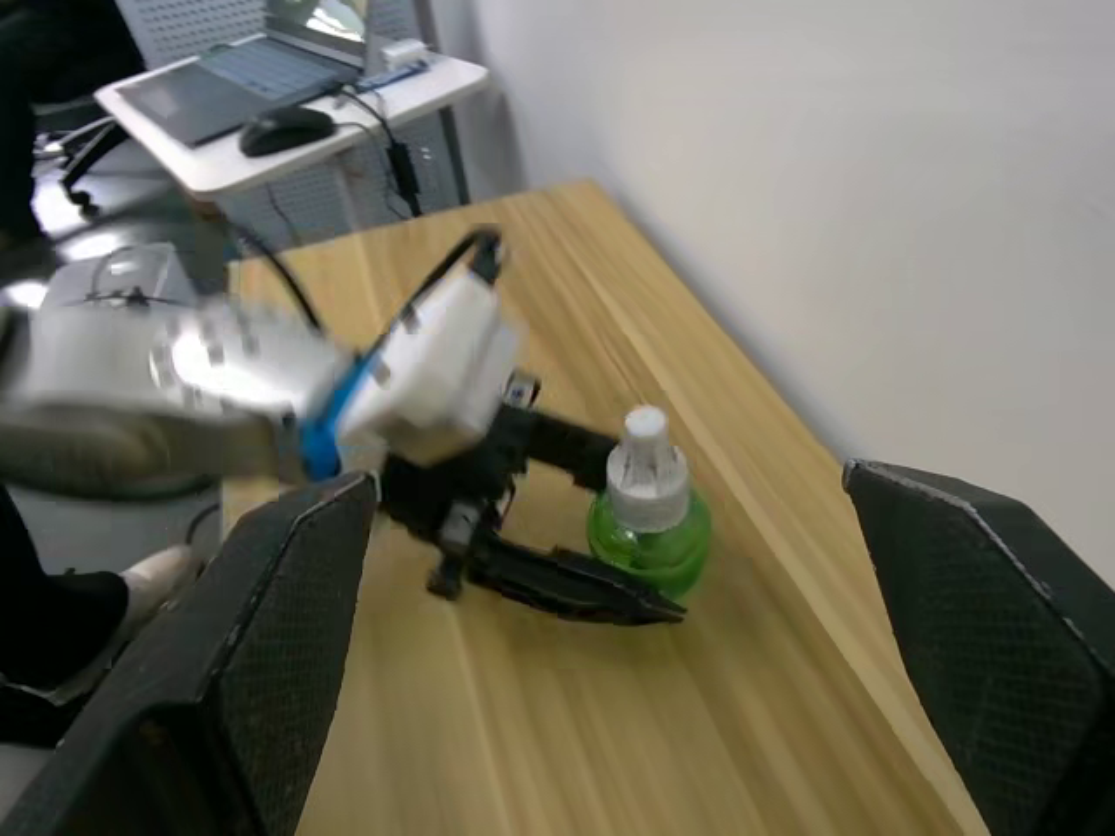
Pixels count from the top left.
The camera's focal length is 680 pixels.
Prompt: would the white cap be more than 60 mm across
Answer yes or no.
Response: No.

Prompt: Not the pixel distance, the real one: how far is the bottle at (652, 523) from the white cap at (648, 471) (mm)?
Response: Approximately 22 mm.

